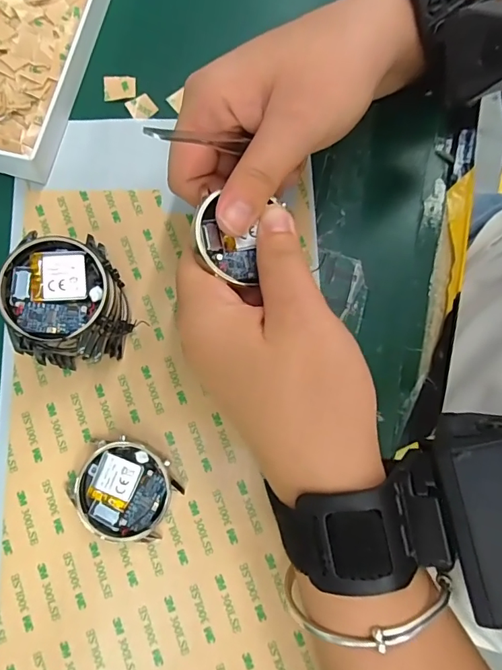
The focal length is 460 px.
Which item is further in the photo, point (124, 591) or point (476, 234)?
point (476, 234)

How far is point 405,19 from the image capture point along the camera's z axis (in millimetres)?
197

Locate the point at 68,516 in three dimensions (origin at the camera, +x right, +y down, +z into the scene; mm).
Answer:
(-91, 89, 219)

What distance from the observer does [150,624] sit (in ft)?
0.713

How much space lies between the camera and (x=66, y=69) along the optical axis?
0.250m

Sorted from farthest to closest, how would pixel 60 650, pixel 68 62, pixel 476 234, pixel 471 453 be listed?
pixel 476 234, pixel 68 62, pixel 60 650, pixel 471 453

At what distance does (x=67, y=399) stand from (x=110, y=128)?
0.159 metres

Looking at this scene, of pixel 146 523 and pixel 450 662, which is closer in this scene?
pixel 450 662

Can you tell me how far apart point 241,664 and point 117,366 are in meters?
0.152

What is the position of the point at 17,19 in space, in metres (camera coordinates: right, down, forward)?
(-0.140, -0.189, 0.249)

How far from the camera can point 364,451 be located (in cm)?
16.7

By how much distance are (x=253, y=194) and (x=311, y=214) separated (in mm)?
83

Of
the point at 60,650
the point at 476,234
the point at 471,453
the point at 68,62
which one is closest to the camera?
the point at 471,453

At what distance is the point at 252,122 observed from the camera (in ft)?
0.628

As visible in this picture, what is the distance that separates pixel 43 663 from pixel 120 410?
12.0 cm

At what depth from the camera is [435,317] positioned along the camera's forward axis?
0.854ft

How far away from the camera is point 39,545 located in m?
0.214

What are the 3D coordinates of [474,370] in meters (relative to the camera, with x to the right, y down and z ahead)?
(0.158, 0.025, 0.356)

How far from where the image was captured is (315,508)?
16.5 centimetres

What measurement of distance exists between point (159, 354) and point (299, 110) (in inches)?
5.26

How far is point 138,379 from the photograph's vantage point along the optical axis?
0.235 m

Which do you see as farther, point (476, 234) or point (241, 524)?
point (476, 234)

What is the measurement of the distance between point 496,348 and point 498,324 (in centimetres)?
2.1
